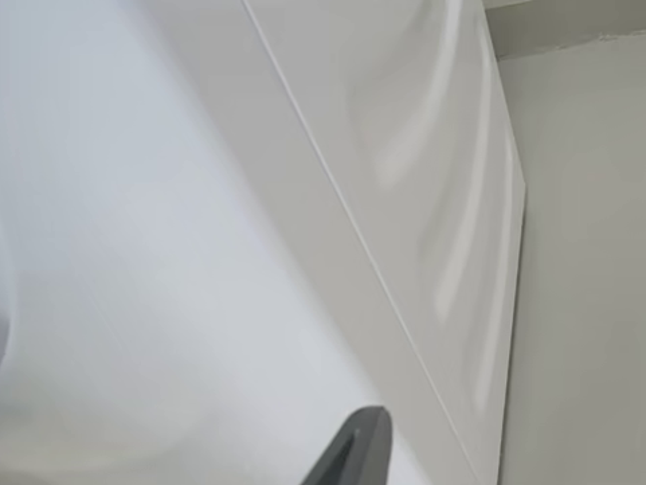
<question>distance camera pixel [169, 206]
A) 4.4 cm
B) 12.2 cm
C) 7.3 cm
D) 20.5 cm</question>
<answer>D)</answer>
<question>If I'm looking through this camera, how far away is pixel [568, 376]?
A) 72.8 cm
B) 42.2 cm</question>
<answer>B)</answer>
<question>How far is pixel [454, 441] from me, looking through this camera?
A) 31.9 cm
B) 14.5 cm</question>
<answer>A)</answer>
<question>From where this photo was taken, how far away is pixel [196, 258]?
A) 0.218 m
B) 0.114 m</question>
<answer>A)</answer>
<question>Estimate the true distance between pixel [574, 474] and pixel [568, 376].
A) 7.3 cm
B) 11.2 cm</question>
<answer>A)</answer>
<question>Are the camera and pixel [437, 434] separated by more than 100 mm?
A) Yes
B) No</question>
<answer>A)</answer>
